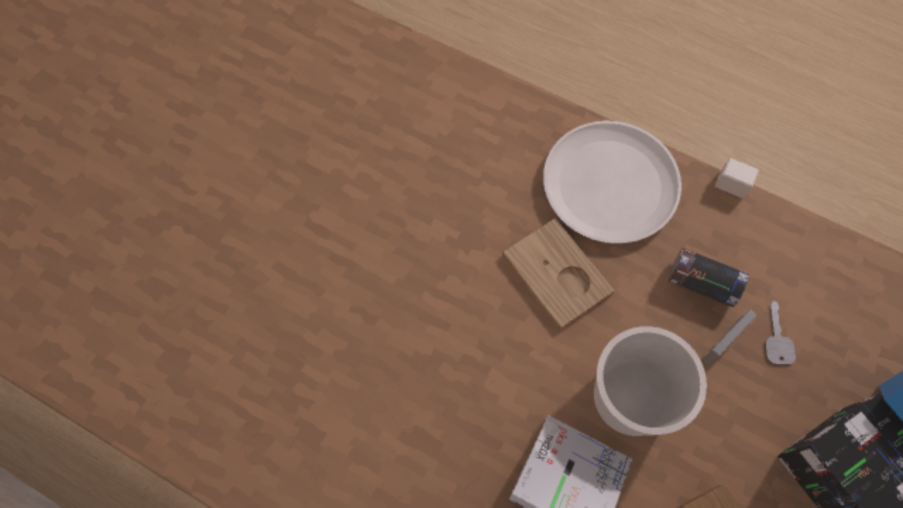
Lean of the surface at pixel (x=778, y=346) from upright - 90 degrees
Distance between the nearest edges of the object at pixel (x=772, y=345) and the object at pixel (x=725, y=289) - 3 cm
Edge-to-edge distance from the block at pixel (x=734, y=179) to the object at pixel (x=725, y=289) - 8 cm
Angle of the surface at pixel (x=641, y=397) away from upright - 90 degrees
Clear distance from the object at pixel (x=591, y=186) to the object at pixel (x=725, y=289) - 3 cm
